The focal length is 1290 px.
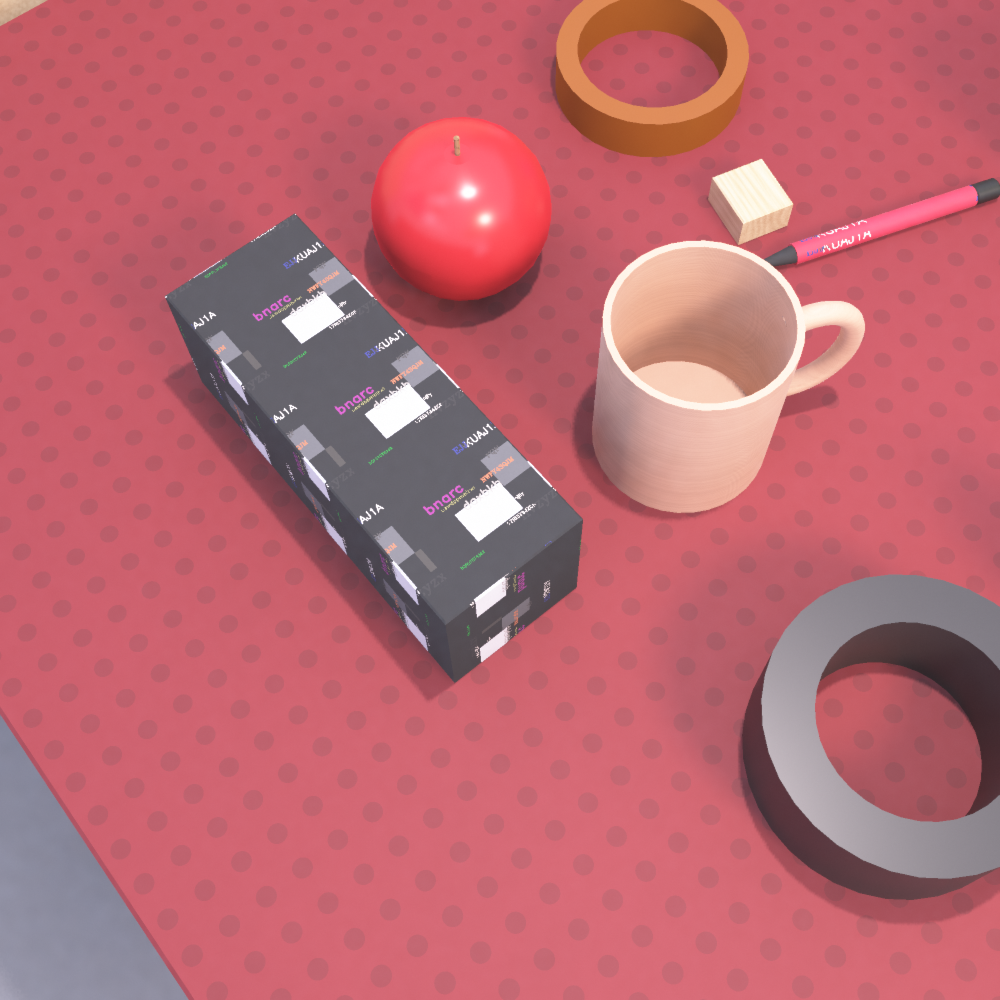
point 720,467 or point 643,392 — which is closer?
point 643,392

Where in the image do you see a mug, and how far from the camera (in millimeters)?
(702,353), 590 millimeters

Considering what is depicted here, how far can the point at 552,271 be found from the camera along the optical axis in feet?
2.06

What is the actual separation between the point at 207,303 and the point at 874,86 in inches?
14.58

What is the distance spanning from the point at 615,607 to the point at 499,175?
19.3 centimetres

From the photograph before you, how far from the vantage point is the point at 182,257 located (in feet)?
2.08

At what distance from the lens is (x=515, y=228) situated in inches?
22.35

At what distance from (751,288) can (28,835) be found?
918 millimetres

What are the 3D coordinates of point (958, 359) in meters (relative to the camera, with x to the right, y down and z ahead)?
(0.213, -0.065, 0.602)

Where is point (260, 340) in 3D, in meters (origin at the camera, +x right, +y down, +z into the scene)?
(-0.098, -0.065, 0.529)

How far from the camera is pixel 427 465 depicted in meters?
0.50

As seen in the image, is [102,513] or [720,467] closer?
[720,467]

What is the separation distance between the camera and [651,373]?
0.60 m

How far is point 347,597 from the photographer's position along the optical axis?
556 millimetres

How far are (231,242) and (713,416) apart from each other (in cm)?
27.6

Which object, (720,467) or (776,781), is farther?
(720,467)

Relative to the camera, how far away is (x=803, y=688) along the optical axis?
48.5 centimetres

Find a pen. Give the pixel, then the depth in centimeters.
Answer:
(886,223), 62.5 centimeters

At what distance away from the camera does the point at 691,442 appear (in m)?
0.51
